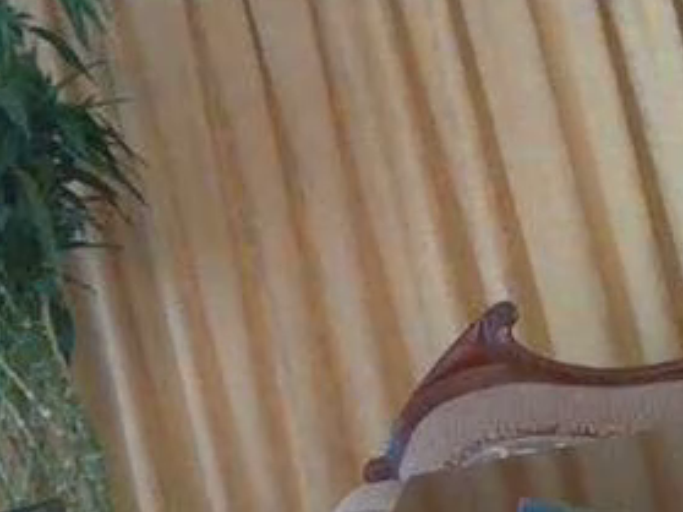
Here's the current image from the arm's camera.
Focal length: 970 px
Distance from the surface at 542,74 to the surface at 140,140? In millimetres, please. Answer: 1057 mm
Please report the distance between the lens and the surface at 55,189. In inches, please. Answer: 79.6 in
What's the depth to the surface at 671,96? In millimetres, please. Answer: 2409 mm
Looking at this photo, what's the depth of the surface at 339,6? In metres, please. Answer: 2.574 m
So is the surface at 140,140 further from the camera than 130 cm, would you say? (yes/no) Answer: yes
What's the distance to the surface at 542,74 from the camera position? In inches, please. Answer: 97.7 in
